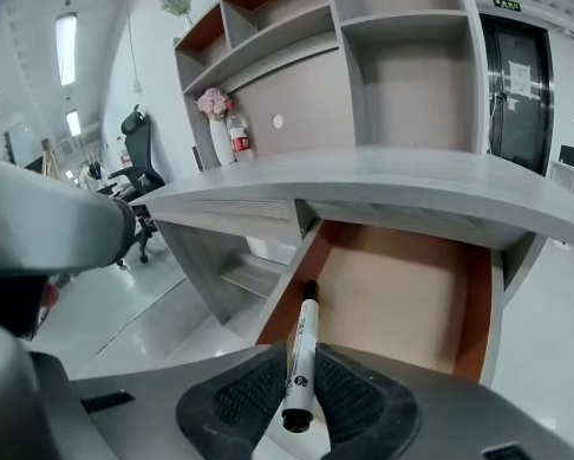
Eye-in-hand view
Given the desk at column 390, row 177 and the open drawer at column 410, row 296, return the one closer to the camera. desk
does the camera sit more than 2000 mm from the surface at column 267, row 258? No
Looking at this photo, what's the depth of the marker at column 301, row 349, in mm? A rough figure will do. 102
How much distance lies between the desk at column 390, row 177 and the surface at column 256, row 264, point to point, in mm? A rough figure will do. 791
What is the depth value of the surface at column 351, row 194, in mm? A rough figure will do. 94
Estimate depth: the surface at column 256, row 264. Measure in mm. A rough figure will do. 831
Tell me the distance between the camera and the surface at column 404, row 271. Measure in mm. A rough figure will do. 172
